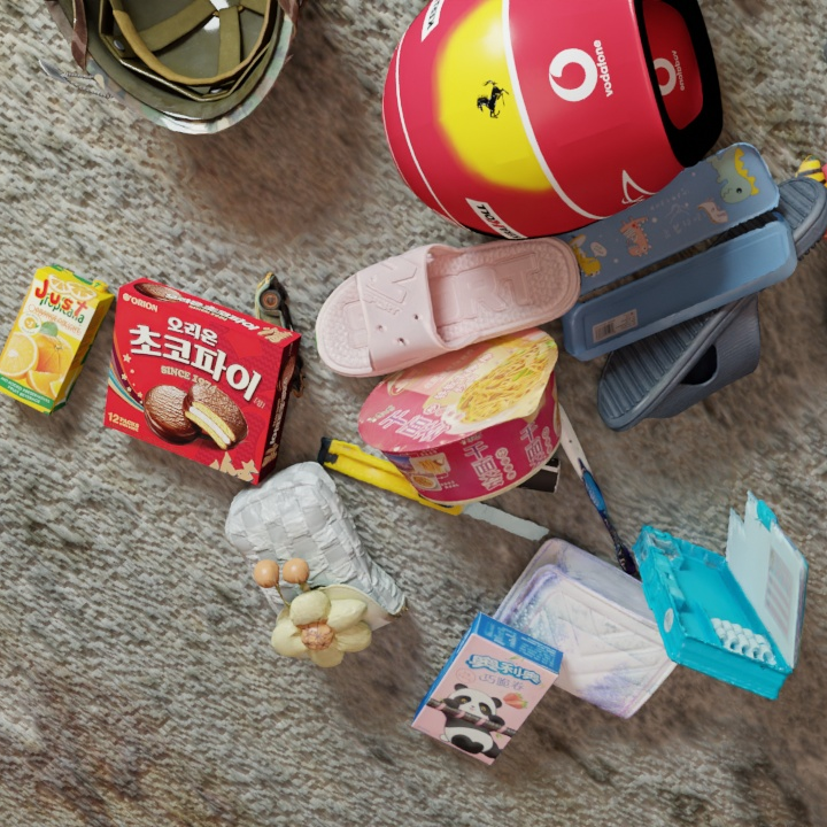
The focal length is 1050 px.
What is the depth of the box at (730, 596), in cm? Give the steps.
Opposite edges: (749, 492), (749, 691)
True size ~ 16.5 cm
Size in the image = 691 - 492 = 199 px
Depth = focal length * true size / size in the image = 1050 * 16.5 / 199 = 87.1 cm
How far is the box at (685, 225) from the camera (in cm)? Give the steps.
Opposite edges: (562, 335), (790, 229)
True size ~ 20.7 cm
Size in the image = sqrt((790 - 562)**2 + (335 - 229)**2) = 251 px
Depth = focal length * true size / size in the image = 1050 * 20.7 / 251 = 86.6 cm
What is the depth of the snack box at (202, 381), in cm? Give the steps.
Opposite edges: (262, 286), (262, 480)
True size ~ 16.7 cm
Size in the image = 480 - 286 = 194 px
Depth = focal length * true size / size in the image = 1050 * 16.7 / 194 = 90.4 cm
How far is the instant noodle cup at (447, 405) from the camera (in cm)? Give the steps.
Opposite edges: (358, 416), (560, 416)
True size ~ 17.0 cm
Size in the image = 560 - 358 = 202 px
Depth = focal length * true size / size in the image = 1050 * 17.0 / 202 = 88.4 cm
